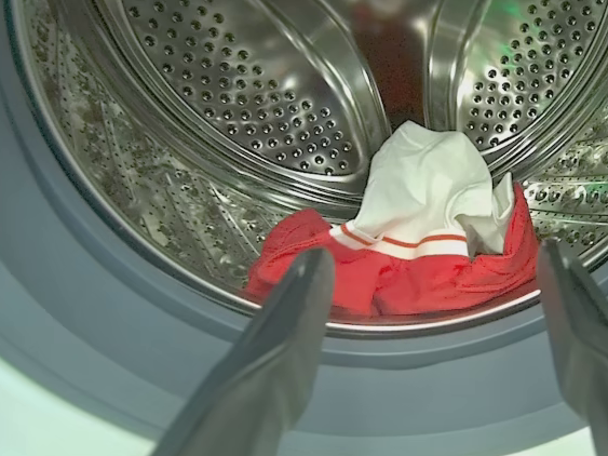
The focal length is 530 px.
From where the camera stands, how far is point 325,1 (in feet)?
1.45

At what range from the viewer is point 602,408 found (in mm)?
69

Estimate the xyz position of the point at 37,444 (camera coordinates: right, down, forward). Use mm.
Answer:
(-97, 80, 239)

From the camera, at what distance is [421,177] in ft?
1.10

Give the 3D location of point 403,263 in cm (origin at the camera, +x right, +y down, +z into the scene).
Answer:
(5.9, 2.2, 32.5)

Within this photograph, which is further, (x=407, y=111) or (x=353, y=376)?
(x=407, y=111)

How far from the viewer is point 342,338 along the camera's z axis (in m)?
0.30

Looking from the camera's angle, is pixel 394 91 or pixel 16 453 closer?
pixel 16 453

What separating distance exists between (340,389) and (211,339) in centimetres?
6.4

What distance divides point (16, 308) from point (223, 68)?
1.115 feet

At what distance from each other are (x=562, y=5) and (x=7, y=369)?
0.46m

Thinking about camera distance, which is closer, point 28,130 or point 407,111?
point 28,130

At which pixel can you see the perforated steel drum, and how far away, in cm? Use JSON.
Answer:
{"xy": [224, 49], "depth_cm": 48.3}

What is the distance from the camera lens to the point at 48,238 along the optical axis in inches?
8.79

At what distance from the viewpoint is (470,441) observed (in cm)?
24.1

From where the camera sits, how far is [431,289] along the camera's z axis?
1.022 ft

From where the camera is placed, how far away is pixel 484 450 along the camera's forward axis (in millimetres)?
244

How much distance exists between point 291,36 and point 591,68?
0.28 meters
